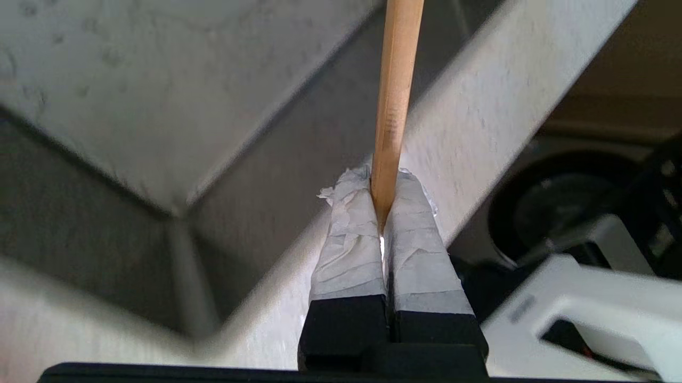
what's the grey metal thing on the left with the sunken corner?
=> It's a metal sink.
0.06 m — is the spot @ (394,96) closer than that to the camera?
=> nope
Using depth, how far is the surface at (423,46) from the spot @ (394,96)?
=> around 0.229 m
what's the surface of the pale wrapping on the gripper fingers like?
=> wrinkled, in overlapping layers
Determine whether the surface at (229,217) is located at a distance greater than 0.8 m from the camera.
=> nope
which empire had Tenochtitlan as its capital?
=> the Aztec Empire
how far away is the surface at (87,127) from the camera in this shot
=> around 0.323 m
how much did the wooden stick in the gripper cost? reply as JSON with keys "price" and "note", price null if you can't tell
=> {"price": null, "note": "can't tell the price from the photo"}
